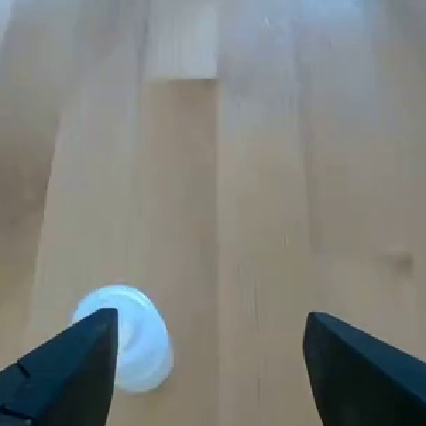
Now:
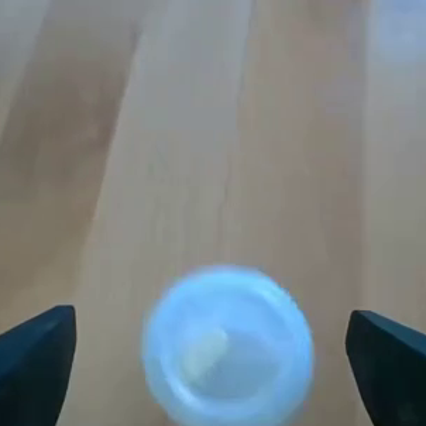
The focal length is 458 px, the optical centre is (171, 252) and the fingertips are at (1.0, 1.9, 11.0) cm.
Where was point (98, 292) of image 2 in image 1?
[45, 315]
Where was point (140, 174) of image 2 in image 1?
[67, 226]
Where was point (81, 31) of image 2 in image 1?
[16, 121]
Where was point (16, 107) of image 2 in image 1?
out of view
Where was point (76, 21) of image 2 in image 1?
[12, 113]
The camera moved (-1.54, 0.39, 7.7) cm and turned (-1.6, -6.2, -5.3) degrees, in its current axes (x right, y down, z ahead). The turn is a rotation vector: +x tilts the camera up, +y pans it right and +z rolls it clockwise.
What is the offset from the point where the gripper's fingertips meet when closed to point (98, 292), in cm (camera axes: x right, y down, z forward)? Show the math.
Match in image 1: (45, 315)
Lens distortion: small
Corrected for the turn = (45, 315) rotated by (1.6, 6.2, 5.3) degrees = (93, 291)
Parallax in x = 93 - 98 = -5 px, too small to triangulate
Depth: about 15.2 cm
Right of the camera = (x - centre x) * depth / focal length = (98 - 171) * 15.2 / 458 = -2.4 cm
Down from the camera = (y - centre y) * depth / focal length = (292 - 252) * 15.2 / 458 = 1.3 cm
From the fingertips = (right, down, depth) - fingertips = (-2.4, 1.3, 15.2) - (1.0, 1.9, 11.0) = (-3.4, -0.6, 4.2) cm
Would the fingertips close on that exact spot? no
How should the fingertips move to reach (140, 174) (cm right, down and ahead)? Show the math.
Match in image 1: (67, 226)
Lens distortion: small
Corrected for the turn = (67, 226) rotated by (1.6, 6.2, 5.3) degrees = (121, 207)
Parallax in y = 207 - 174 = 33 px
Pixels from centre = 207 - 252 = -45 px
Depth = (focal length * move down - pixels from centre * move ahead) / parallax = (458 * 0.39 - (-45) * 7.7) / 33 = (178.62 - (-346.5)) / 33 = 525.12 / 33 = 15.9 cm
Right of the camera = (x - centre x) * depth / focal length = (140 - 171) * 15.9 / 458 = -1.1 cm
Down from the camera = (y - centre y) * depth / focal length = (174 - 252) * 15.9 / 458 = -2.7 cm
From the fingertips = (right, down, depth) - fingertips = (-1.1, -2.7, 15.9) - (1.0, 1.9, 11.0) = (-2.1, -4.6, 4.9) cm
Would the fingertips close on that exact spot? no
